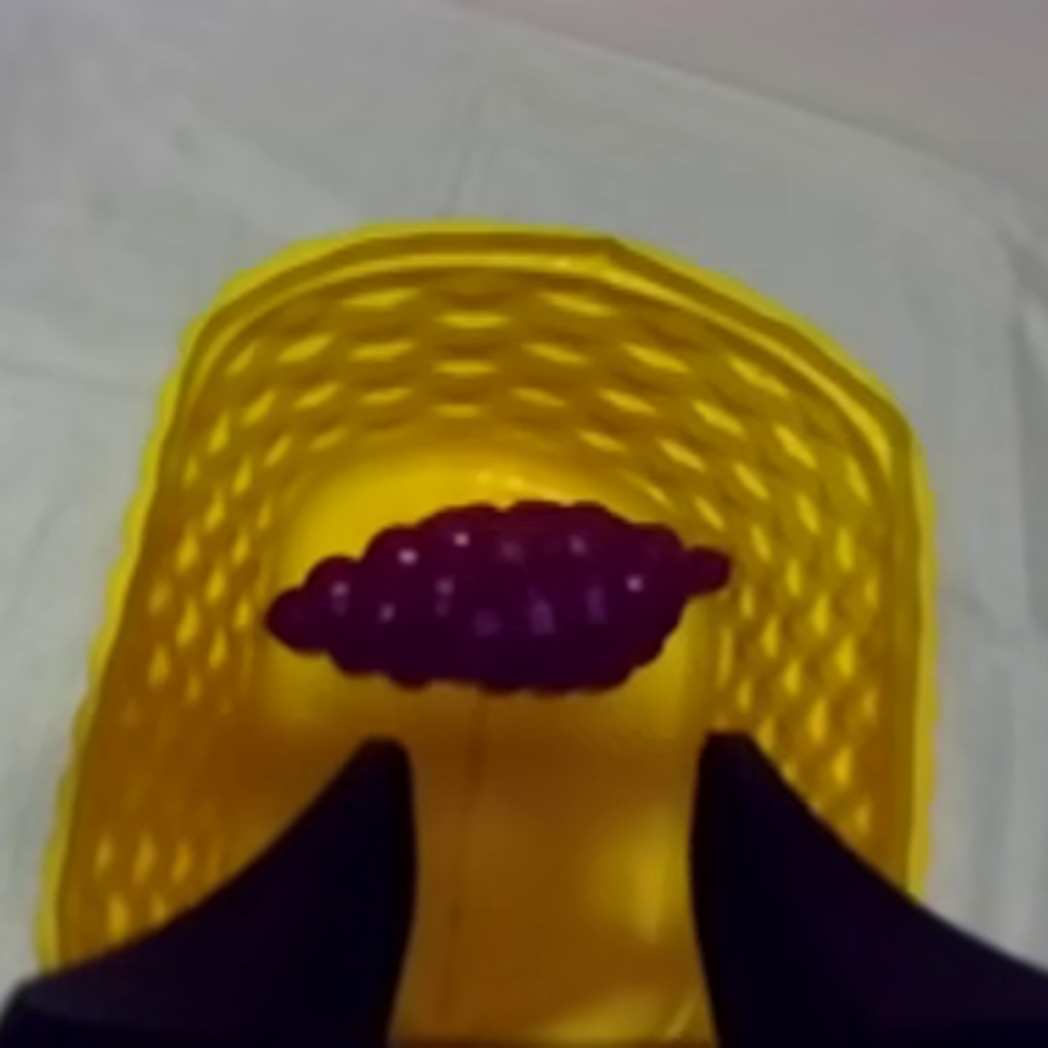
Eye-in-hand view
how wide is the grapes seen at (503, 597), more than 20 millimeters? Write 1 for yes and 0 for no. 1
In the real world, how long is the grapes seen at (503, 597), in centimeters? 11.2
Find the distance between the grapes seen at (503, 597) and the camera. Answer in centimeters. 27.2
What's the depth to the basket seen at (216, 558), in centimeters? 25.5
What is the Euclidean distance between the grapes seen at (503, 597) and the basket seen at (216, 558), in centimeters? 7.2
